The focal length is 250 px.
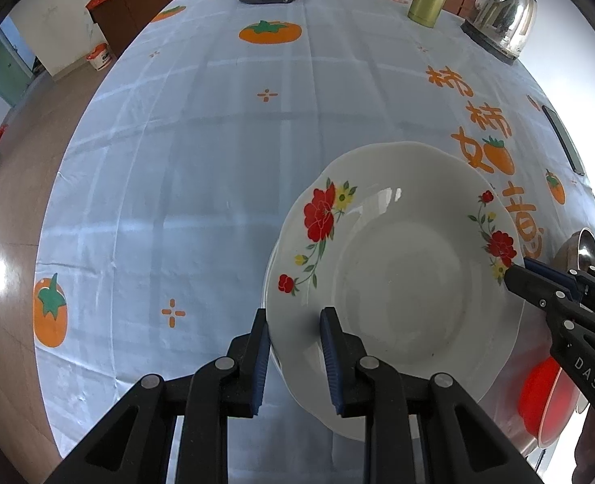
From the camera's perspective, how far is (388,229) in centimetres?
14.3

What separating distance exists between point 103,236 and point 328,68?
0.29 metres

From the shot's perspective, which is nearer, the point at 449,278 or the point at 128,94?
the point at 449,278

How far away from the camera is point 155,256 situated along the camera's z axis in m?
0.17

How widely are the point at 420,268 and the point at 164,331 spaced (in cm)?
18.6

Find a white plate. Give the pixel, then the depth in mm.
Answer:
(396, 279), 141 mm

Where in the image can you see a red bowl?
(541, 397)

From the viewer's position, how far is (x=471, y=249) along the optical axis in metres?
0.14

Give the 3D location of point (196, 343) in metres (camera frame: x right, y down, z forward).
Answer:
(-0.073, 0.073, 0.159)

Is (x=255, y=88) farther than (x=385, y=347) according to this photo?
Yes

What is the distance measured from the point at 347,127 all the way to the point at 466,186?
4.79 inches

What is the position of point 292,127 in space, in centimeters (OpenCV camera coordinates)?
(-0.4, -10.3, 20.7)

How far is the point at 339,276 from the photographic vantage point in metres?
0.14

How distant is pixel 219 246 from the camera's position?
17.8 cm

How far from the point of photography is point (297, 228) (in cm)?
11.6

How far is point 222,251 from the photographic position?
17.7cm

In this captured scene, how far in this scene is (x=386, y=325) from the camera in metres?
0.14

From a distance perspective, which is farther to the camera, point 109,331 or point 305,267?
point 109,331
